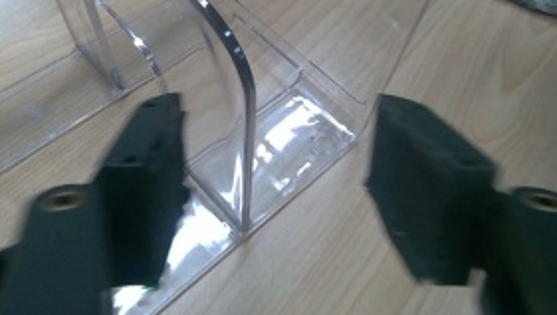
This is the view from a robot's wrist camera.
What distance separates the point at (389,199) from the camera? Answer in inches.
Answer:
It's roughly 4in from the lens.
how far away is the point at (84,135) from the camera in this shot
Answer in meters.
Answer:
Close to 0.21m.
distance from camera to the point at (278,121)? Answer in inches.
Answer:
Approximately 9in.
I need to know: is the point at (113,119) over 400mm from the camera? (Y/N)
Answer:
N.
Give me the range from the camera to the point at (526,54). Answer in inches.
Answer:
10in from the camera.
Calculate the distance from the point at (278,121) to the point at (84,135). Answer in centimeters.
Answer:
Just about 10cm.
